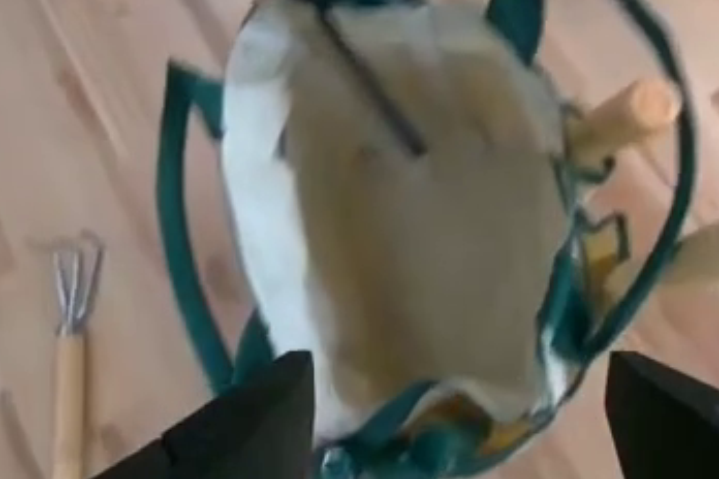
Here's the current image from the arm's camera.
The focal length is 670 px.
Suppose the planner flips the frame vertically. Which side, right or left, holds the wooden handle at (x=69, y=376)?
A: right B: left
B: left
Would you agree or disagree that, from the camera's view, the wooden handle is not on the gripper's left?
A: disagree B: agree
A: disagree
